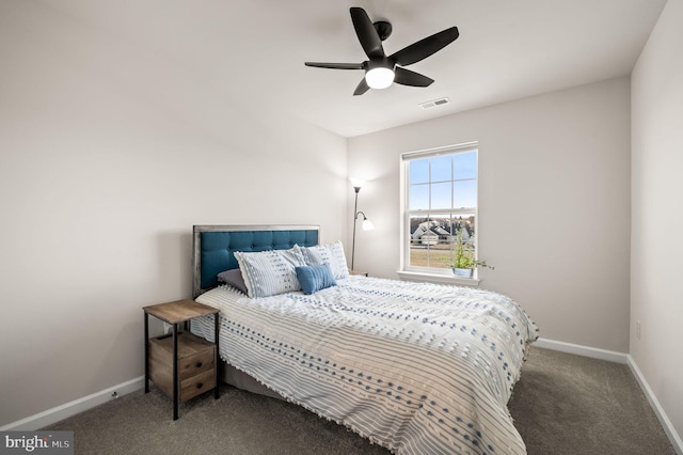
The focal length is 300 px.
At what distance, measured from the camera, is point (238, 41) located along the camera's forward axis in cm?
221

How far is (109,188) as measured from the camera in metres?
2.18

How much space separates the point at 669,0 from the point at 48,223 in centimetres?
410

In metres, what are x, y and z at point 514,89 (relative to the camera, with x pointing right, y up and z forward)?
(1.73, 1.38, 2.97)

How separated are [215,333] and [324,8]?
2.36 meters

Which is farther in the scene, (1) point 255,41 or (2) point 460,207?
(2) point 460,207

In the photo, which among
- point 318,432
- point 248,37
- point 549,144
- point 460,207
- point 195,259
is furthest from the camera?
point 460,207

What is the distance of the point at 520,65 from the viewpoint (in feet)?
8.36

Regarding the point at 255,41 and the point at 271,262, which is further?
the point at 271,262

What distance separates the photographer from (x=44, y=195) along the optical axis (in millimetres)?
1901

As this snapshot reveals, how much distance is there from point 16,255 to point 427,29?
9.92 feet

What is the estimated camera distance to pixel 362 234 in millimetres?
4477

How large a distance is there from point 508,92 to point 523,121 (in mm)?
367

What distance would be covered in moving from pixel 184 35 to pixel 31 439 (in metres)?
2.74

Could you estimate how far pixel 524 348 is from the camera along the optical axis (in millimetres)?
2086

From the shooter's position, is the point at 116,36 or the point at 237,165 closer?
the point at 116,36

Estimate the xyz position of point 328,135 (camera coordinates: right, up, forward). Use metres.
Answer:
(-0.19, 1.32, 4.26)

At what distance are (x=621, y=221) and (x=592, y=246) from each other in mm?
311

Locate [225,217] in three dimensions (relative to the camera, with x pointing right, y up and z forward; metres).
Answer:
(-1.14, 0.10, 2.94)

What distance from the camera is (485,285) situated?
3412 mm

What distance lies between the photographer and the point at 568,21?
2.01 m

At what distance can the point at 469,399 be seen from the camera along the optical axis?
1.21 metres

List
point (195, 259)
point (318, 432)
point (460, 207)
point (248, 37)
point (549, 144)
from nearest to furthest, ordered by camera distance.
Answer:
point (318, 432) < point (248, 37) < point (195, 259) < point (549, 144) < point (460, 207)
